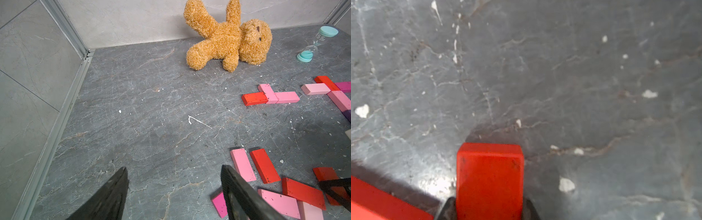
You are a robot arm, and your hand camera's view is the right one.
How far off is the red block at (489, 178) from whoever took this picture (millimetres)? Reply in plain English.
The red block at (489, 178) is at a depth of 82 mm.
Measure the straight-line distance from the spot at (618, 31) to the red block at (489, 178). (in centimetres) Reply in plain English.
The straight-line distance between the spot at (618, 31) and the red block at (489, 178) is 8.6 cm.
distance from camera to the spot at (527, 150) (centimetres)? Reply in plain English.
The spot at (527, 150) has a depth from the camera of 9.8 cm.
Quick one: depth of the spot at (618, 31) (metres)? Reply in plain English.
The camera is separated from the spot at (618, 31) by 0.096 m.
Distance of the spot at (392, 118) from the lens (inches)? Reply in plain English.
The distance from the camera to the spot at (392, 118) is 3.5 in.
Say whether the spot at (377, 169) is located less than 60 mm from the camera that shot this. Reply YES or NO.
NO.
